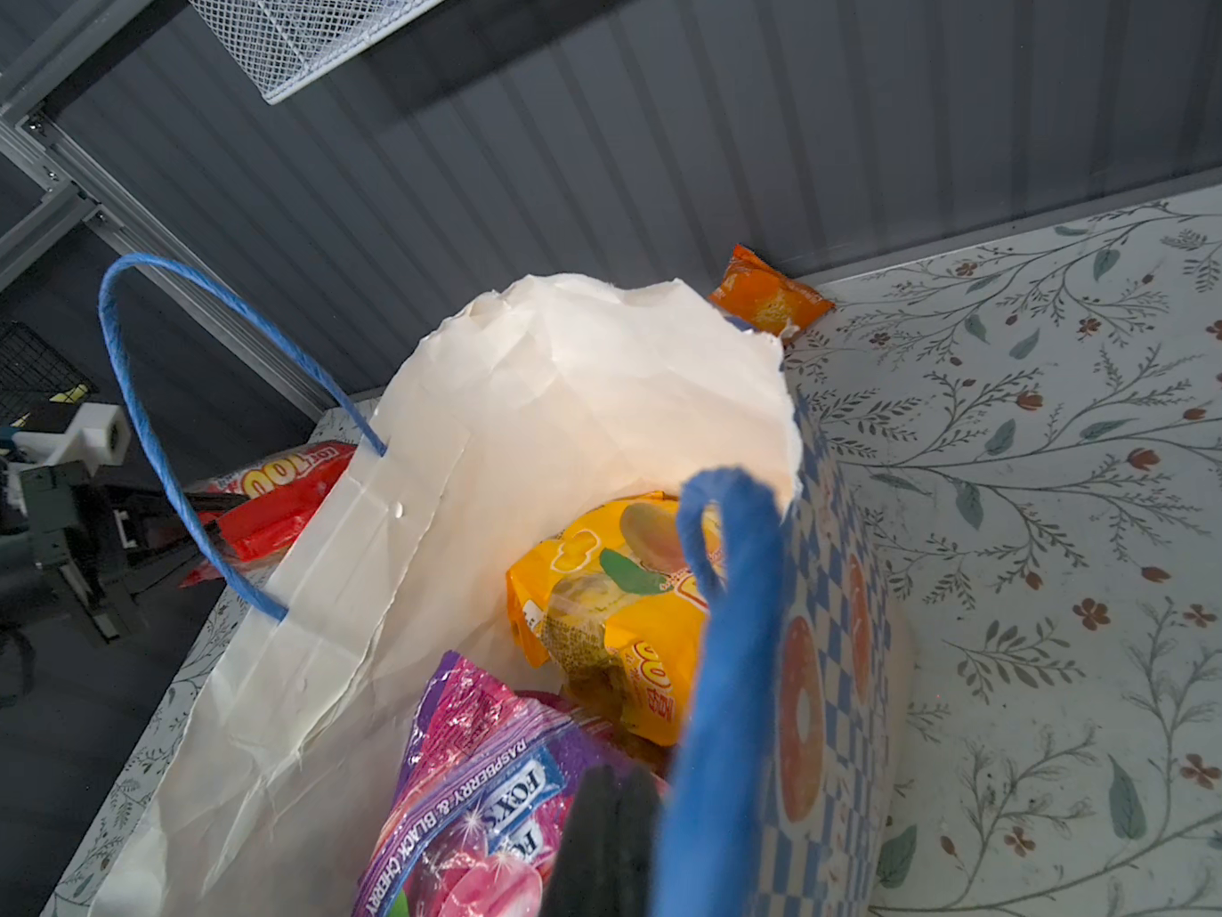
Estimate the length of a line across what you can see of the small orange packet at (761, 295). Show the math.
True size ≈ 9.3 cm
Endpoints: (725, 273), (809, 324)
Size in pixels = sqrt((809 - 725)^2 + (324 - 273)^2) = 98 px
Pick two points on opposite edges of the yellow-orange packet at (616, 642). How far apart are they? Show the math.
True size ≈ 11.7 cm
Endpoints: (581, 517), (644, 737)
Size in pixels = sqrt((644 - 581)^2 + (737 - 517)^2) = 229 px
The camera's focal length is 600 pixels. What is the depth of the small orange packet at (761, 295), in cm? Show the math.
Distance = focal length * true size / size in pixels = 600 * 9.3 / 98 = 56.9 cm
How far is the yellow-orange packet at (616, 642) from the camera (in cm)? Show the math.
Distance = focal length * true size / size in pixels = 600 * 11.7 / 229 = 30.7 cm
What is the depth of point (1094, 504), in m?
0.37
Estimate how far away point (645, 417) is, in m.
0.30
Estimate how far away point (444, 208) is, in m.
0.66
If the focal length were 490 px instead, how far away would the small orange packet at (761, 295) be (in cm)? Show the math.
Distance = focal length * true size / size in pixels = 490 * 9.3 / 98 = 46.5 cm
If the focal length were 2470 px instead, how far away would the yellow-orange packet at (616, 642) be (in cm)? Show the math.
Distance = focal length * true size / size in pixels = 2470 * 11.7 / 229 = 126.2 cm
